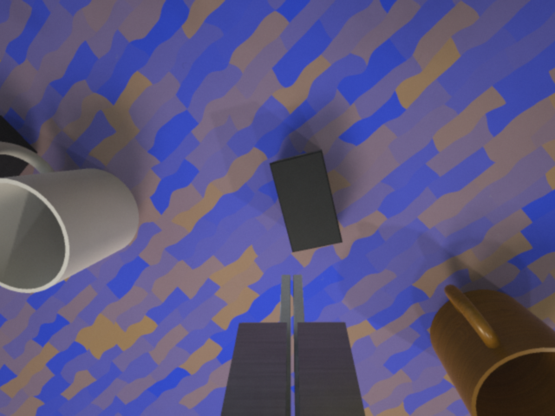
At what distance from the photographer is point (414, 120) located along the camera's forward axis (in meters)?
0.231

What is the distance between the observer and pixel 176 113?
0.259 m

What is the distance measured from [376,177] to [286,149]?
8.2cm

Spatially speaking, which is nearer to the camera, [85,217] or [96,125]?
[85,217]

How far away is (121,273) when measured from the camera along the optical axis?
303 mm

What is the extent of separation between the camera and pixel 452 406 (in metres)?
0.283

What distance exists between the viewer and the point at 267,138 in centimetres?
25.2

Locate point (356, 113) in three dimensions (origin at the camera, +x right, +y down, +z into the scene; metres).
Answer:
(0.067, -0.080, 0.236)

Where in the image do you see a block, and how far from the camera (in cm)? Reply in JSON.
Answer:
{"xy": [306, 201], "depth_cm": 21.2}

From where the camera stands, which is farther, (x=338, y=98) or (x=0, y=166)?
(x=0, y=166)

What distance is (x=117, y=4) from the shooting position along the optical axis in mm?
246

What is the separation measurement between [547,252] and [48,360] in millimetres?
525

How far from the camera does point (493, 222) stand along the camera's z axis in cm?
23.9

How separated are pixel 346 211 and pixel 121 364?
301 millimetres

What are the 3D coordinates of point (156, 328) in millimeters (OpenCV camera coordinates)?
(-127, 128, 312)

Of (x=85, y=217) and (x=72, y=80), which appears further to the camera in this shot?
(x=72, y=80)

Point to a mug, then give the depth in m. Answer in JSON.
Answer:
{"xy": [521, 375], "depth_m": 0.246}

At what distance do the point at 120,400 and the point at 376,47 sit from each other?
1.485ft

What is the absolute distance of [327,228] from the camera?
21.4cm
